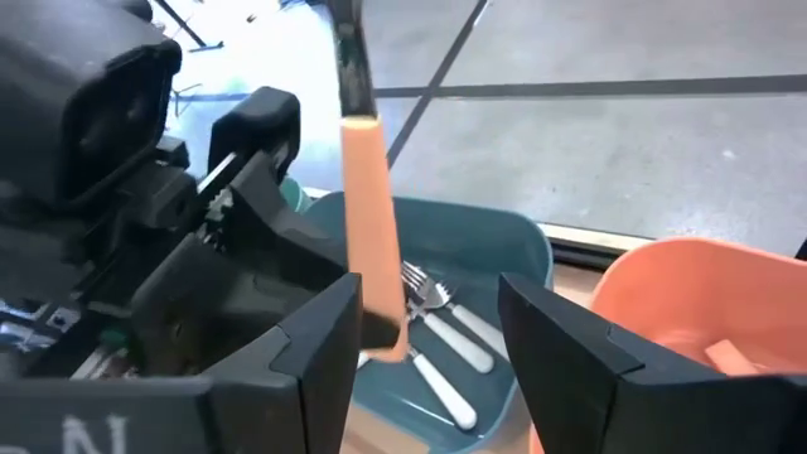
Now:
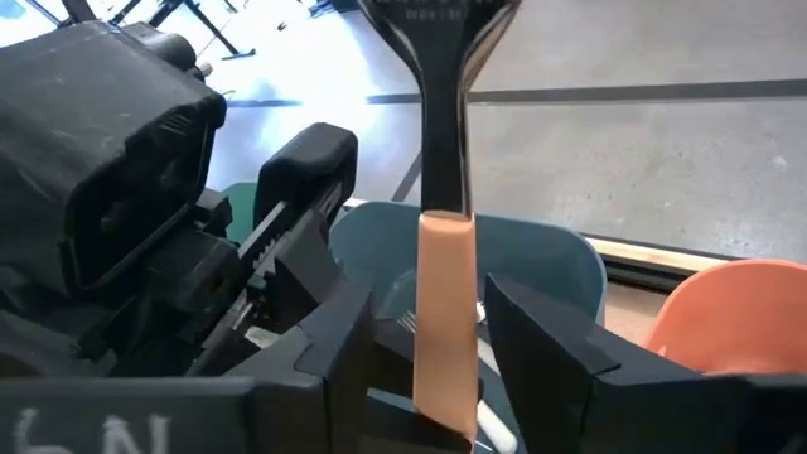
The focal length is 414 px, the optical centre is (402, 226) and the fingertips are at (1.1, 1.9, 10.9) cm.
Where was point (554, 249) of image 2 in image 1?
[508, 232]
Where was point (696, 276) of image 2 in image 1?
[628, 254]
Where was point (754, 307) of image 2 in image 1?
[682, 282]
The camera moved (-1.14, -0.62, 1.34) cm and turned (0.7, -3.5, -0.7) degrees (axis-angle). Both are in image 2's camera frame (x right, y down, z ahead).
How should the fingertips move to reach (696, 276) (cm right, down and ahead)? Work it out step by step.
In image 1: (628, 254)
Lens distortion: small
Without the rotation = (628, 254) rotated by (-0.7, 3.5, 0.7) degrees = (662, 263)
Shift in x = 662 - 696 = -34 px
Pixels from centre = 662 - 402 = 260 px
Depth = (focal length × move right - pixels from centre × move ahead) / shift = (414 × (-1.14) - 260 × 1.34) / (-34) = (-471.96 - 348.4) / (-34) = -820.36 / (-34) = 24.1 cm
Right of the camera ≈ 17.4 cm
Down from the camera ≈ 3.0 cm
Offset = (right, down, depth) - fingertips = (17.4, 3.0, 24.1) - (1.1, 1.9, 10.9) = (16.3, 1.1, 13.2) cm
Between the fingers? no
